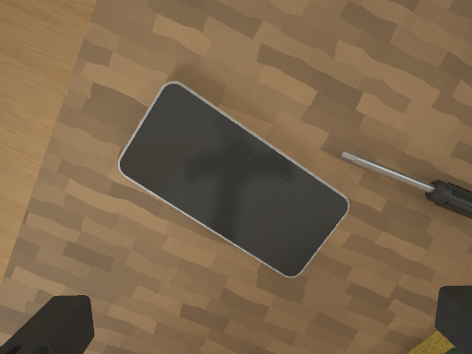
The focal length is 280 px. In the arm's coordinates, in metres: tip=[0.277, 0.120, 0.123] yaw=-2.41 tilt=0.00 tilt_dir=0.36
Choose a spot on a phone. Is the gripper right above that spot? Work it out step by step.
Phone: at (231, 181)
Spot straight below the gripper: (245, 203)
Gap right in the image: about -0.009 m
Gap up in the image: about 0.016 m
Image right, in the arm's axes = (cos(yaw), sin(yaw)) = (cos(-2.41), sin(-2.41)) = (-0.744, -0.668)
Image up, in the arm's axes = (-sin(yaw), cos(yaw)) = (0.668, -0.744)
Move = gap right * image right + gap up * image up = -0.009 * (-0.744, -0.668) + 0.016 * (0.668, -0.744) = (0.017, -0.006) m
Goal = tip + move = (0.277, 0.120) + (0.017, -0.006) = (0.294, 0.114) m
Distance to move = sqrt(0.017^2 + (-0.006)^2) = 0.018 m
Lined up (within 0.02 m)? 0.018 < 0.02, so yes
